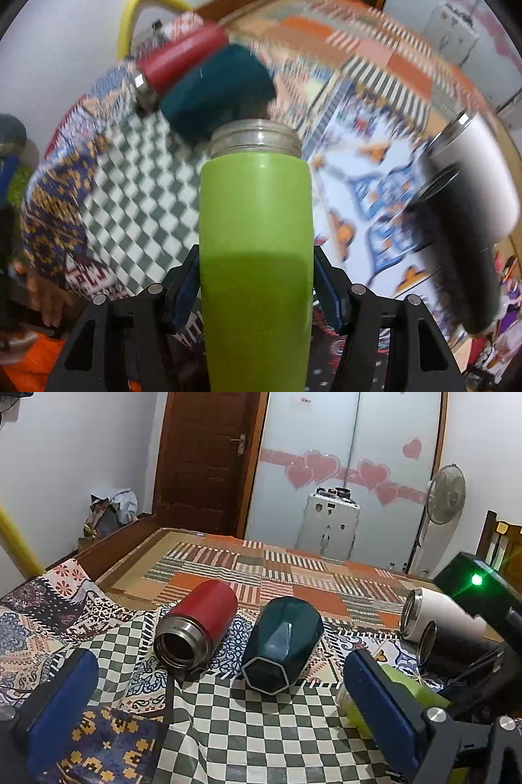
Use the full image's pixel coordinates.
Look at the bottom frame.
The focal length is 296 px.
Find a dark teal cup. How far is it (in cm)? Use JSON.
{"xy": [284, 644], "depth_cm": 24.3}
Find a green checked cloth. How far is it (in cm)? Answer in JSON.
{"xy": [260, 762], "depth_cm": 18.0}
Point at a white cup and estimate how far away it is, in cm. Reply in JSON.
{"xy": [441, 611], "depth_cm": 32.3}
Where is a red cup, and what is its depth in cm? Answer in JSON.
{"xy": [197, 630], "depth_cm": 25.8}
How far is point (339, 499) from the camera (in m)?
1.777
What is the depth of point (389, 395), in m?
1.720
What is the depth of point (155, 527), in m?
1.342
